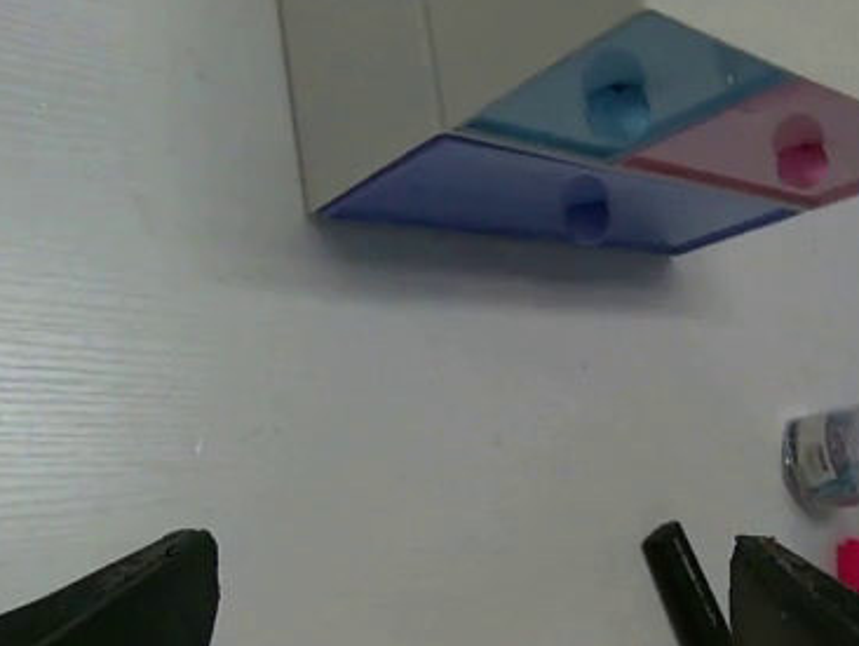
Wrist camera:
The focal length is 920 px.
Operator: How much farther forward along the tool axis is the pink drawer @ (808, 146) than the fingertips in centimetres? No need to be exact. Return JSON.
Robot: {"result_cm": 23}
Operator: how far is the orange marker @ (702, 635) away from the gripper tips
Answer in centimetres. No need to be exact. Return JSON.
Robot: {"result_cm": 32}
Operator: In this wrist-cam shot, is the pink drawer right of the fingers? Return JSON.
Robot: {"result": true}
